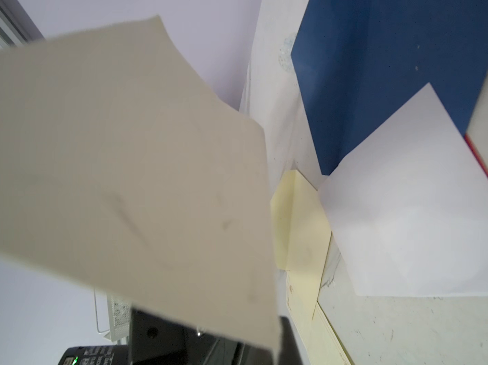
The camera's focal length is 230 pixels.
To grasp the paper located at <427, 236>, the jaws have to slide right.
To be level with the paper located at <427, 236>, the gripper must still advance 7.9 cm.
